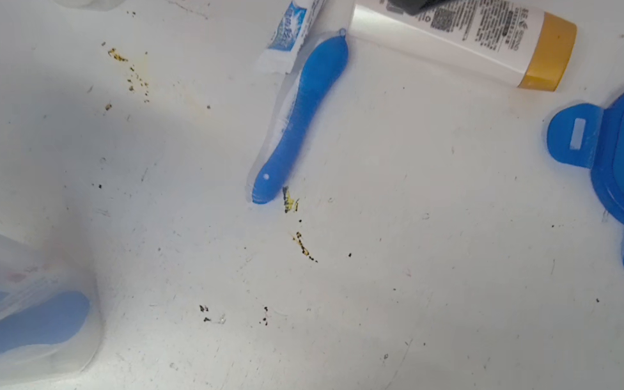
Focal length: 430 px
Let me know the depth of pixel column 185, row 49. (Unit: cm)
28.9 cm
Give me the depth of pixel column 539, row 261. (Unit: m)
0.250 m
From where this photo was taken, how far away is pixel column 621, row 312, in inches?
9.5 in
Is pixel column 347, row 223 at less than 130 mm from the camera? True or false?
False
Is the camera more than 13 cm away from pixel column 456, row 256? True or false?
True
